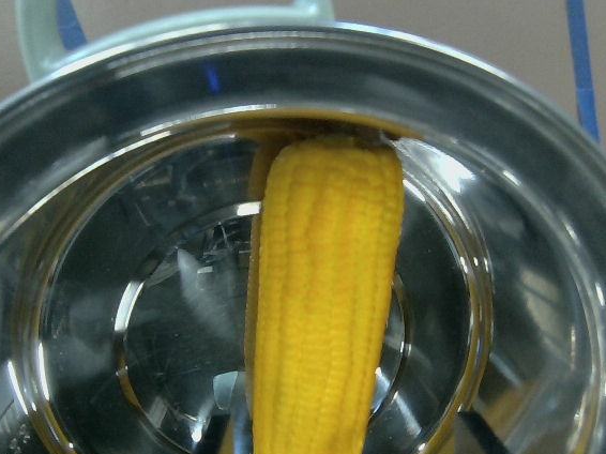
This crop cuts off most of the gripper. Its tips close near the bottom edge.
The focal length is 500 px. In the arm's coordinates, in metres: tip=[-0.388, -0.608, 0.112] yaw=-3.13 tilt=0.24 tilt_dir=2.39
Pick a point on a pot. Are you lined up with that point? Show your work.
Pot: pixel (108, 207)
Where the gripper would land: (336, 423)
Offset right in the image ≈ -0.078 m
Offset up in the image ≈ 0.066 m
Image right, in the arm's axes = (cos(yaw), sin(yaw)) = (cos(-3.13), sin(-3.13)) = (-1.000, -0.012)
Image up, in the arm's axes = (-sin(yaw), cos(yaw)) = (0.012, -1.000)
Move = offset right * image right + offset up * image up = -0.078 * (-1.000, -0.012) + 0.066 * (0.012, -1.000) = (0.079, -0.065) m
Target = tip + move = (-0.388, -0.608) + (0.079, -0.065) = (-0.309, -0.673) m
Distance to move = sqrt(0.079^2 + (-0.065)^2) = 0.102 m
Lined up (within 0.02 m)? 0.102 >= 0.02, so no
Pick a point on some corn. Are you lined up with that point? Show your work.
Corn: pixel (332, 217)
Where the gripper would land: (336, 423)
Offset right in the image ≈ -0.001 m
Offset up in the image ≈ 0.070 m
Image right, in the arm's axes = (cos(yaw), sin(yaw)) = (cos(-3.13), sin(-3.13)) = (-1.000, -0.012)
Image up, in the arm's axes = (-sin(yaw), cos(yaw)) = (0.012, -1.000)
Move = offset right * image right + offset up * image up = -0.001 * (-1.000, -0.012) + 0.070 * (0.012, -1.000) = (0.002, -0.070) m
Target = tip + move = (-0.388, -0.608) + (0.002, -0.070) = (-0.386, -0.678) m
Distance to move = sqrt(0.002^2 + (-0.070)^2) = 0.070 m
Lined up (within 0.02 m)? 0.070 >= 0.02, so no
